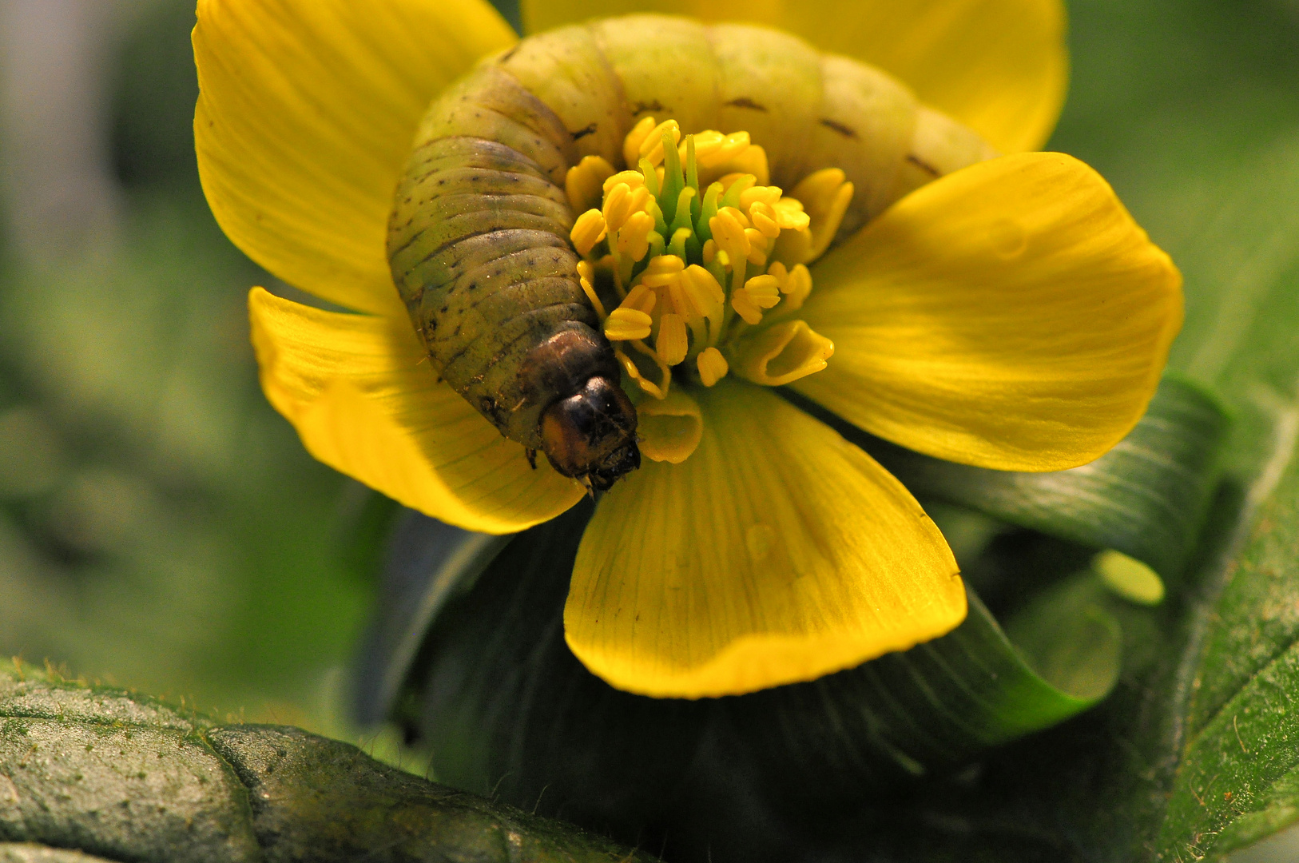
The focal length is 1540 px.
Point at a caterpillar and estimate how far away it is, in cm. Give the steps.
Pixel: (527, 217)
Edge pixels: (413, 321), (855, 61)
Apparent size = sqrt((855 - 413)^2 + (321 - 61)^2) = 513 px
Real size: about 1.4 cm
Depth = focal length * real size / apparent size = 1540 * 1.4 / 513 = 4.2 cm
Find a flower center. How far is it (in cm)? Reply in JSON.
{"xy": [701, 260], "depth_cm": 4.4}
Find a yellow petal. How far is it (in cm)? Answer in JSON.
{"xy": [755, 562], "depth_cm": 4.1}
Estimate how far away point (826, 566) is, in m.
0.041
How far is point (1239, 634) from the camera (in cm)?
4.3
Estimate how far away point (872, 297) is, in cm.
4.5
